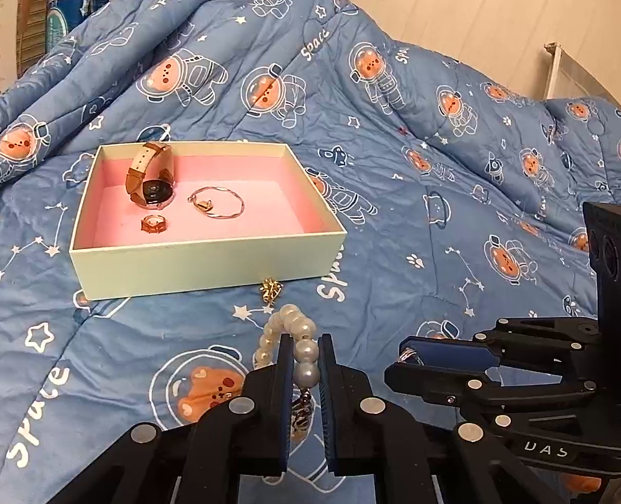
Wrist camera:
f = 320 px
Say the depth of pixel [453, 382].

13.5 cm.

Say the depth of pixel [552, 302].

36.7 cm.

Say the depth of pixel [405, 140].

54.5 cm.

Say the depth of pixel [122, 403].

14.6 cm.

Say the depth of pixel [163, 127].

35.5 cm.

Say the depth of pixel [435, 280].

32.2 cm.

